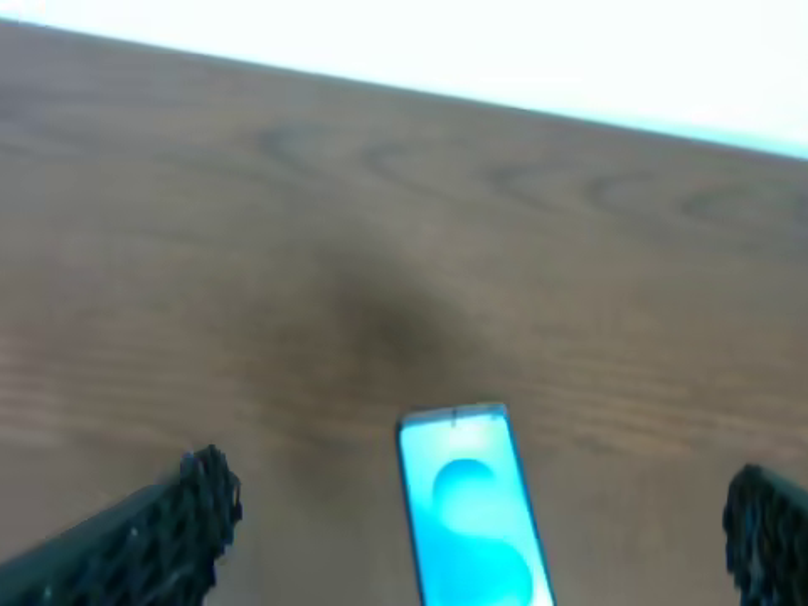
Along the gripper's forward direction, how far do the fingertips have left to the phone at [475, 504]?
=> Estimated 17.0cm.
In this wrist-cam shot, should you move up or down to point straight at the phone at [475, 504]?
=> Camera frame says down.
